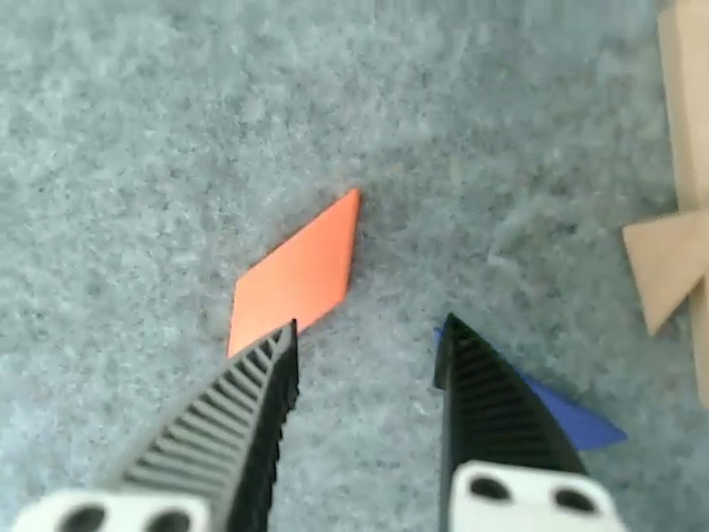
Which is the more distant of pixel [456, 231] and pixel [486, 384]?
pixel [456, 231]

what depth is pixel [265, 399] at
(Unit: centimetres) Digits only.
9.7

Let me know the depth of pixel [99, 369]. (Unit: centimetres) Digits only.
17.4

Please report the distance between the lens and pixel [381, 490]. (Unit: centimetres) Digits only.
17.0

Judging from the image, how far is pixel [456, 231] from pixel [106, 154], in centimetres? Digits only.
11.7

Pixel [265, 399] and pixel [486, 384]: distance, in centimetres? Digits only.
4.5

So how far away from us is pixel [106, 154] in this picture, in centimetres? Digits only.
16.5

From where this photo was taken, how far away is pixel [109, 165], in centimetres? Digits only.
16.5

